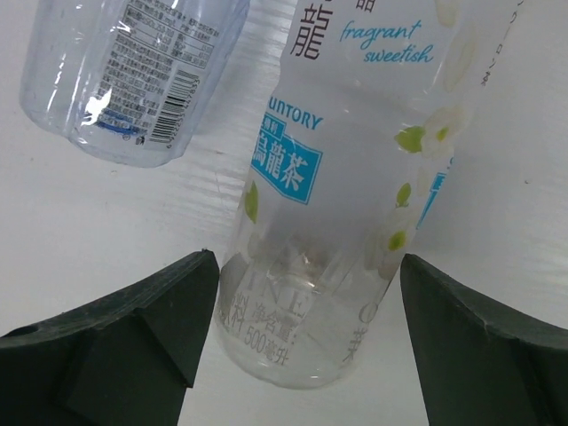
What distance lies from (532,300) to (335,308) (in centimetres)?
11.8

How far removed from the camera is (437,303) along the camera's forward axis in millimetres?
97

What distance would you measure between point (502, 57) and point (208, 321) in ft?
0.493

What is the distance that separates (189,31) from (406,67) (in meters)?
0.065

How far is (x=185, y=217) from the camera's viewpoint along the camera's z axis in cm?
19.0

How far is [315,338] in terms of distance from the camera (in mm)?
123

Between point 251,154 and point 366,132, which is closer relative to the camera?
point 366,132

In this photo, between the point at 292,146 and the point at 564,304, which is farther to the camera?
the point at 564,304

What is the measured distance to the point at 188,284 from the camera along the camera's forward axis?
0.122 m

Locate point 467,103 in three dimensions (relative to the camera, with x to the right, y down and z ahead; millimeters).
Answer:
(49, -29, 98)

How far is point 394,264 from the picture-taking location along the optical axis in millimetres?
119

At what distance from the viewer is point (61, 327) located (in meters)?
0.079

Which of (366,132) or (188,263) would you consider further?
(188,263)

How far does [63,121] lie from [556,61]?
17.6 cm

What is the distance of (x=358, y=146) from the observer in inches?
3.94

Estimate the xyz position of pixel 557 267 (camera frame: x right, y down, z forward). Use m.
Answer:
(0.127, 0.025, 0.167)

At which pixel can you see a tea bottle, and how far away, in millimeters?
[337,177], 104 millimeters

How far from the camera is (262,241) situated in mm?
120
